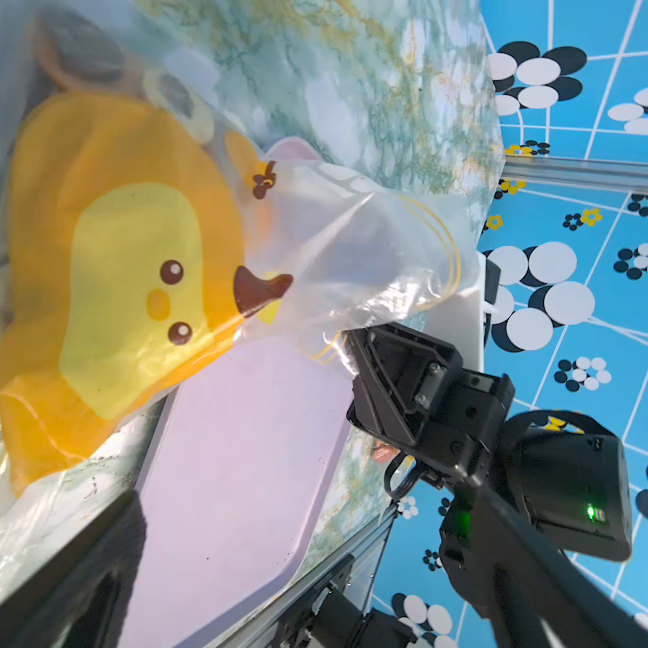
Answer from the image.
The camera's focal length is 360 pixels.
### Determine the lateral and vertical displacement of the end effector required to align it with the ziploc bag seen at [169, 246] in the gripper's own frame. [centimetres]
Go 4.3 centimetres left and 5.0 centimetres up.

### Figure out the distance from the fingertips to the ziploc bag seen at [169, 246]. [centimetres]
8.4 centimetres.

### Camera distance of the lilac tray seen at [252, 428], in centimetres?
30.6 centimetres.

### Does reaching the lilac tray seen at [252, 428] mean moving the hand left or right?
The answer is left.

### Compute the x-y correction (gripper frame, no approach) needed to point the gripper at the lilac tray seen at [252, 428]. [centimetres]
Shift 4.0 centimetres left and 13.7 centimetres down.

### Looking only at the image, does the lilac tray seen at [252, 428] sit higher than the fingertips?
Yes.

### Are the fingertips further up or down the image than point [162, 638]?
The fingertips are further up in the image.

